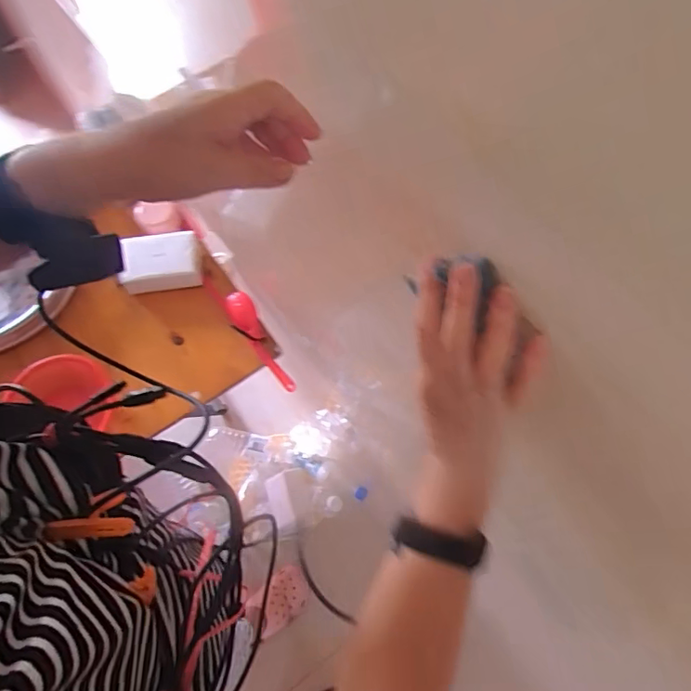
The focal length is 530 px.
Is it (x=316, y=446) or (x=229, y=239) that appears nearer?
(x=229, y=239)

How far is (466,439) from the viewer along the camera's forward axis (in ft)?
1.341

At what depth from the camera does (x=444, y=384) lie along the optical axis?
0.397 metres

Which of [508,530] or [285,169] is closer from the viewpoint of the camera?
[285,169]

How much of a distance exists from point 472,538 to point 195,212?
0.835 metres

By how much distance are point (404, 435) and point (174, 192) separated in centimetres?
104.2

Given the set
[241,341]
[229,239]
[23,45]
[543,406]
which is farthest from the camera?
[23,45]

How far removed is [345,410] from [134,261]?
0.638 meters

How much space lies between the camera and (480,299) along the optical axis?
35.2 centimetres

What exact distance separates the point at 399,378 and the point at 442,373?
0.897m

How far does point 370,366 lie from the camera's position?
1284 mm

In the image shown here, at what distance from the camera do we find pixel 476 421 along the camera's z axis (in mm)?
401

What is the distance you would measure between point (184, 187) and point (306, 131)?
0.099 m

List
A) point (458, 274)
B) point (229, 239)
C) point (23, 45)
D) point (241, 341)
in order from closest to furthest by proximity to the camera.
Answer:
point (458, 274), point (241, 341), point (229, 239), point (23, 45)

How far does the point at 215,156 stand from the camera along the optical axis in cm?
34.7

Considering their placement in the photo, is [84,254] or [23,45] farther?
[23,45]

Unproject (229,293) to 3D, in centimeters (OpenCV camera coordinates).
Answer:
(-21.0, -9.5, 96.8)

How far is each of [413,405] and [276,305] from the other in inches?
16.64

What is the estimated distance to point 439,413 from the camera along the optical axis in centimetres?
41.0

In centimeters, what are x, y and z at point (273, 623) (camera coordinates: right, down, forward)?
(-17.1, 66.1, 126.2)

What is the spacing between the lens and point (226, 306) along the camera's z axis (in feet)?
3.163

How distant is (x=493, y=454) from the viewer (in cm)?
41.1

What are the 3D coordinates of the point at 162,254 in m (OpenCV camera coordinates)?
(-0.330, -0.166, 0.964)
